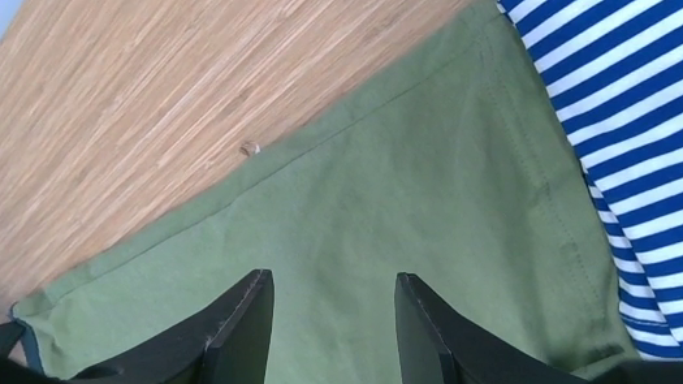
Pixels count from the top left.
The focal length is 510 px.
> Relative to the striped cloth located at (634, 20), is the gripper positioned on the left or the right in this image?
left
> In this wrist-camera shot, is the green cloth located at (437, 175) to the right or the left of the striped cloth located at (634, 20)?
left
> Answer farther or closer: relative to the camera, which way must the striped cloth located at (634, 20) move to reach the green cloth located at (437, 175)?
farther
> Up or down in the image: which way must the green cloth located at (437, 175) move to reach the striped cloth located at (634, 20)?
up
